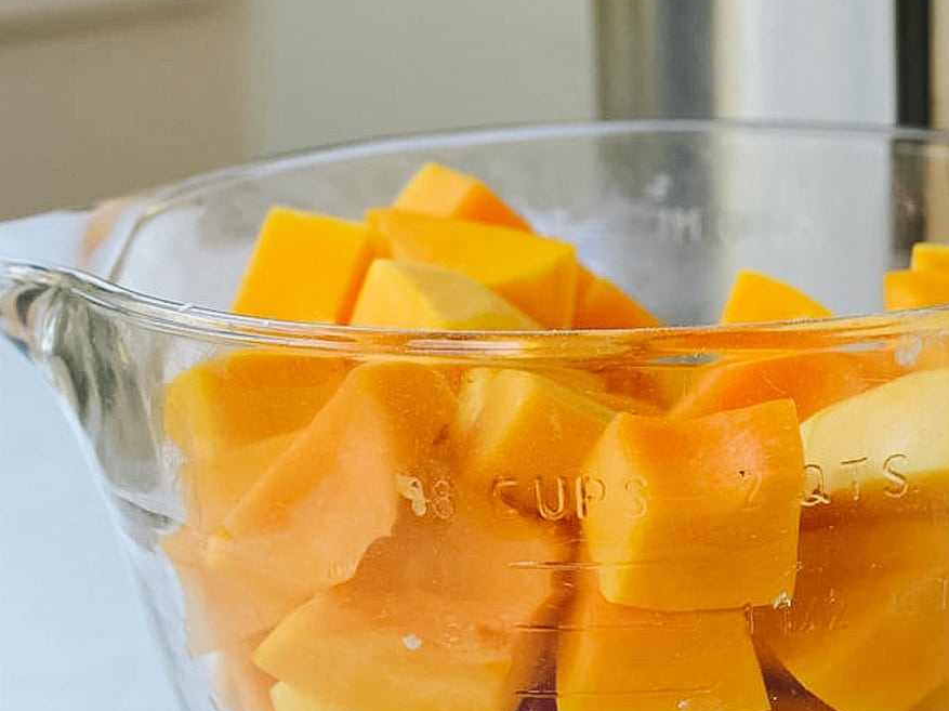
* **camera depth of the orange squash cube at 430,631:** 0.590 m
